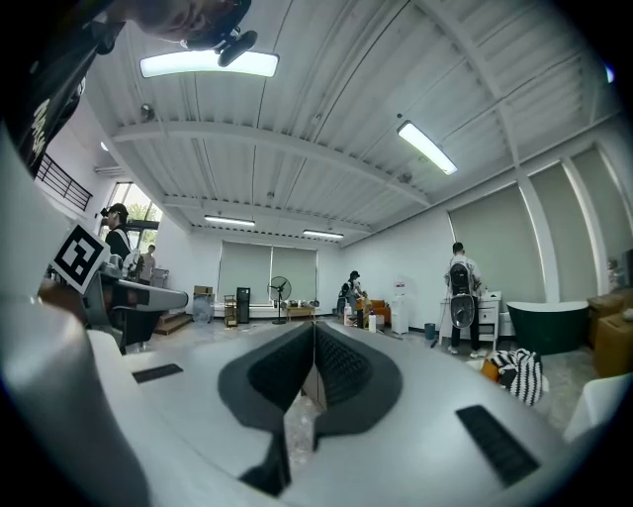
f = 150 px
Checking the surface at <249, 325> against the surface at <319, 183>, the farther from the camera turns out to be the surface at <249, 325>.
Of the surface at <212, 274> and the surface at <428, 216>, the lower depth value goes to the surface at <428, 216>.
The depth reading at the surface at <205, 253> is 4.05 metres.
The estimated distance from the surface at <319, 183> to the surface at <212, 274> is 4.11 metres.
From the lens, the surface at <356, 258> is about 4.95 metres away.
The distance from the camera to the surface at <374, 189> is 2.56 metres.
